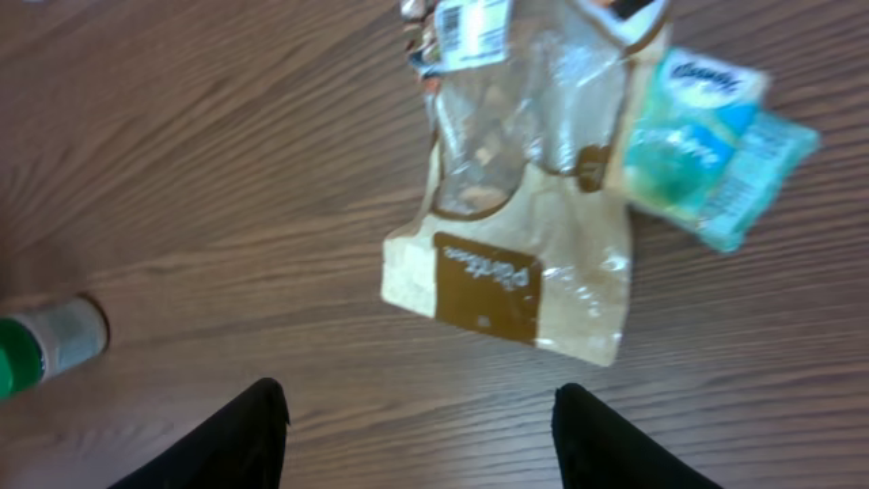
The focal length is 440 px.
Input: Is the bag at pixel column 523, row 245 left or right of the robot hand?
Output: Right
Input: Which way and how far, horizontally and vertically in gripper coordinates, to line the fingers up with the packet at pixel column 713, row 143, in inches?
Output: Right 5.2 in, up 1.1 in
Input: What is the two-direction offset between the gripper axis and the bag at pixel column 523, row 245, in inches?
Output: Right 1.9 in, down 1.2 in
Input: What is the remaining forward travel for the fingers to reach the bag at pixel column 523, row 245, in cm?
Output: Approx. 14.6 cm
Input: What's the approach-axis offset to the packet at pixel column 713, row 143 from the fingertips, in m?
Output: Approx. 0.134 m
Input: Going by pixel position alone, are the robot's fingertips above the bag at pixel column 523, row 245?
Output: No
